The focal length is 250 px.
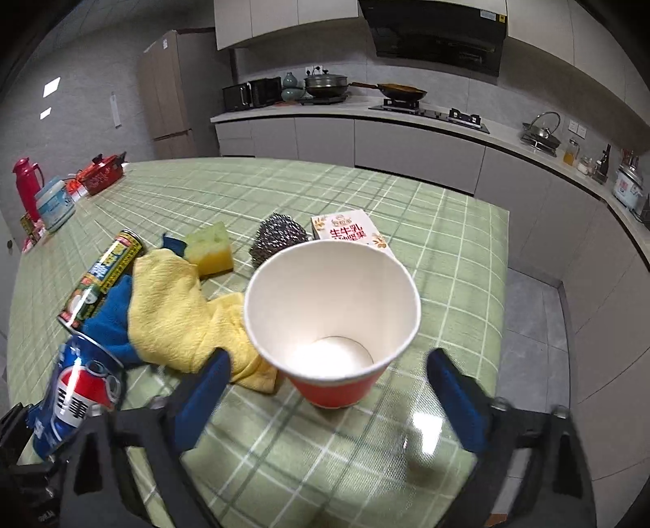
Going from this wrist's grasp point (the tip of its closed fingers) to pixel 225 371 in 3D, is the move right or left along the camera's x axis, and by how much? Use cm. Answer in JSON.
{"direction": "left", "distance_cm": 4.3}

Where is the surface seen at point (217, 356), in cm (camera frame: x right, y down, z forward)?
(-4.5, 3.1, 9.2)

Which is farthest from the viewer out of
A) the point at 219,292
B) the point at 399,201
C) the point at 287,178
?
the point at 287,178

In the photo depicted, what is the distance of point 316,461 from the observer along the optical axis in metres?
0.114

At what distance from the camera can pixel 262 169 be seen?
0.400m

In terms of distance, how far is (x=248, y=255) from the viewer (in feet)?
0.783

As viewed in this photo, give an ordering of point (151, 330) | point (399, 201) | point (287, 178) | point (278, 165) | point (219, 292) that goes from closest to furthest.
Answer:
point (151, 330)
point (219, 292)
point (399, 201)
point (287, 178)
point (278, 165)

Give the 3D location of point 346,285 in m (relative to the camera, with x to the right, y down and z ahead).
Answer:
(0.010, 0.003, 0.133)

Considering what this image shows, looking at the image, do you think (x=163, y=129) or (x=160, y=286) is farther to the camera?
(x=163, y=129)

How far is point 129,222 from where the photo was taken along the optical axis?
1.068ft

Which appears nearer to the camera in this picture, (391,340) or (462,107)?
(391,340)

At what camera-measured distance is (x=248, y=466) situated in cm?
11.0

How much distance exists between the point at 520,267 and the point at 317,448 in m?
1.775

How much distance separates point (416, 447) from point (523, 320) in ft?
4.809

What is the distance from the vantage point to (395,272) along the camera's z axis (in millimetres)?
110

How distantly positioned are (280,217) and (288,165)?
9.27 inches

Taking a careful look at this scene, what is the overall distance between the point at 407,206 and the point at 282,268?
229 millimetres

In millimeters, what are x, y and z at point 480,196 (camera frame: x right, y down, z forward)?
(884, -483, 1189)

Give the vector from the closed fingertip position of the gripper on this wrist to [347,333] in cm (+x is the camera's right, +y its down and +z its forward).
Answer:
(1.2, -0.3, 2.6)

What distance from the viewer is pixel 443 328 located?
6.69 inches

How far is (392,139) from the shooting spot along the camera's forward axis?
1.228 meters

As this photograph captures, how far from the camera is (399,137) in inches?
47.15

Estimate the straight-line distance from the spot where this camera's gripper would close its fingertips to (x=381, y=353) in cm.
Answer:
2.9

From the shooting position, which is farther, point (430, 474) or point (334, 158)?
point (334, 158)

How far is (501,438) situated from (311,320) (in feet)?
0.384

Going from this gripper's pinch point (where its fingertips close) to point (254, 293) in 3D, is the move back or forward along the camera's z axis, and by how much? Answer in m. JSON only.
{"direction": "back", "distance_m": 0.026}

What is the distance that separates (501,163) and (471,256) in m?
1.249
